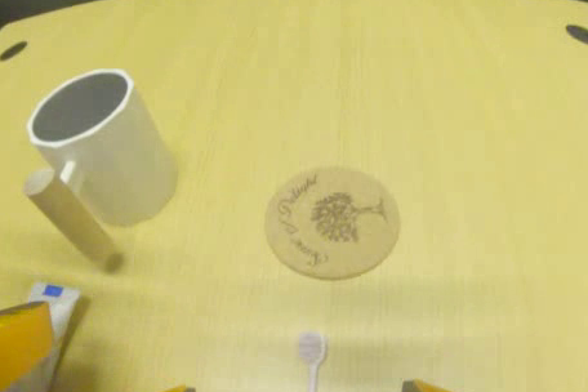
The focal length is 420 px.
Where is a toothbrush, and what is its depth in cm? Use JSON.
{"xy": [313, 346], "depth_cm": 22.3}
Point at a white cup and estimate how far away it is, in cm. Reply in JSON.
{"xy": [96, 136], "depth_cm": 20.9}
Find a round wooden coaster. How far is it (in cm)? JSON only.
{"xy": [330, 213], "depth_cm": 27.5}
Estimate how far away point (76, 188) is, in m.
0.215
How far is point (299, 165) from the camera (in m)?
0.309
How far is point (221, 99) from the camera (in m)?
0.367
